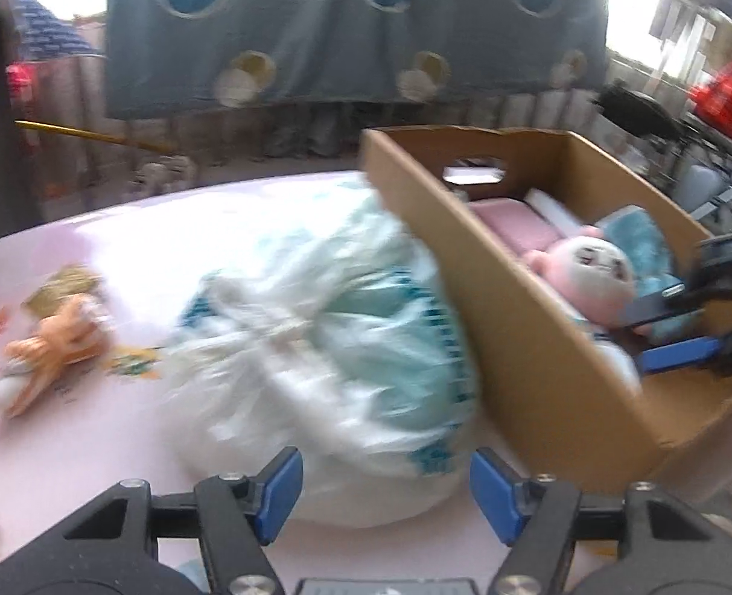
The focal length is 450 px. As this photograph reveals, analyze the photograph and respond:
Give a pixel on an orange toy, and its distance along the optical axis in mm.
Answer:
[54, 347], 308 mm

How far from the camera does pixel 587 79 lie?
1464mm

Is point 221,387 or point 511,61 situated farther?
point 511,61

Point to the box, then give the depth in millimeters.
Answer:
(521,362), 266 millimeters

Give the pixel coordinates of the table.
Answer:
(99,459)

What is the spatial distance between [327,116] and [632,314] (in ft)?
4.595

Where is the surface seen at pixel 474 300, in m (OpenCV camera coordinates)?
(0.073, 0.001, 0.301)

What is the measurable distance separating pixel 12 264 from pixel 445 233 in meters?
0.503

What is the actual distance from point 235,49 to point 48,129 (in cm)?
65.5

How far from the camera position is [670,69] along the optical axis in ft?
5.037

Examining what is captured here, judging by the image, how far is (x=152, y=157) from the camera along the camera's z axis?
1.404 meters

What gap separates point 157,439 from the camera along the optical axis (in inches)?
11.67

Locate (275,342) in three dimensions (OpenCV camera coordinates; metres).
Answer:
(-0.053, 0.026, 0.258)

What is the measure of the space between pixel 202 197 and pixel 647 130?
131.7 cm

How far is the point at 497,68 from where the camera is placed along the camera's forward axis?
1.387m

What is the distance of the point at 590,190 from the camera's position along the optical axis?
491mm

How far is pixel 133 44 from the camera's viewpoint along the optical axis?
105.0 centimetres

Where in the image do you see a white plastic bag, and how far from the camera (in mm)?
(334,375), 255 mm

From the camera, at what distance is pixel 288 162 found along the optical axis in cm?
152.2

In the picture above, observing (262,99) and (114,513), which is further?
(262,99)

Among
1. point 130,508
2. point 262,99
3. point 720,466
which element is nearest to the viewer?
point 130,508
